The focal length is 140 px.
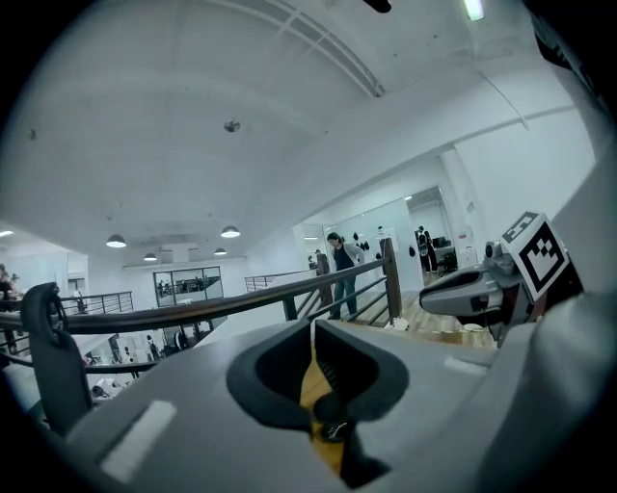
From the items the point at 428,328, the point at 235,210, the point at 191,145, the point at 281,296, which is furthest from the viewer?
the point at 235,210

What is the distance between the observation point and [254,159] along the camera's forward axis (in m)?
2.701

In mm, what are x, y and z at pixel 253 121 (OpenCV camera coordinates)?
(-977, -2129, 1882)

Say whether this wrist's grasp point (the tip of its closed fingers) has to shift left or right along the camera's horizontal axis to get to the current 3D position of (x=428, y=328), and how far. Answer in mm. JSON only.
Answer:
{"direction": "right", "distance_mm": 1581}

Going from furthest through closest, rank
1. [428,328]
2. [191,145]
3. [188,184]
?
1. [188,184]
2. [191,145]
3. [428,328]

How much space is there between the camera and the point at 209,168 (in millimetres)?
2442

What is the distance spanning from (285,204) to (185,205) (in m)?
2.827

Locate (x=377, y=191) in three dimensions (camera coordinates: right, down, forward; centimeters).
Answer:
(178.4, -155.3, 359.0)

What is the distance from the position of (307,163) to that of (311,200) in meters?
0.832

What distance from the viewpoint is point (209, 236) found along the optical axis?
4.875 metres

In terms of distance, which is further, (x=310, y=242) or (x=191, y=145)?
(x=310, y=242)

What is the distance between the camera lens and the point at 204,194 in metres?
3.090

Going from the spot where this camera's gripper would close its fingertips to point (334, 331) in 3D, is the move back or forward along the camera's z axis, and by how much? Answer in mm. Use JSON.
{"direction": "back", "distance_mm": 23}

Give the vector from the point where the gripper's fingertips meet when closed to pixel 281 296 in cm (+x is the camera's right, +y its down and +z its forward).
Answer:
(-16.8, 19.9, 62.7)

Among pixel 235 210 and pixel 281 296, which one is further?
pixel 235 210

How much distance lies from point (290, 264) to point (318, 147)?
9.447 ft

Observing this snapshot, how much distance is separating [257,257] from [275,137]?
3840mm

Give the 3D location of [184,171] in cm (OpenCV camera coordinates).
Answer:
(-261.0, -158.2, 222.3)

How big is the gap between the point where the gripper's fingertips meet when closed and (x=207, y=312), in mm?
621

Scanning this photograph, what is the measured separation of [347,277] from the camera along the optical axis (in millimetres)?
1142

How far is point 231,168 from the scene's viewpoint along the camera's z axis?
106.50 inches

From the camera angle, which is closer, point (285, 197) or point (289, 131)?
point (289, 131)

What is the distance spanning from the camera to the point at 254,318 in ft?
5.895

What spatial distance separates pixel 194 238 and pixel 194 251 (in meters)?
0.533

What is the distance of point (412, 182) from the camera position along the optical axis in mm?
2933

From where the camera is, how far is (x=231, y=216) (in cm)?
437.7

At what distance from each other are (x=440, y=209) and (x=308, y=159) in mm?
3723
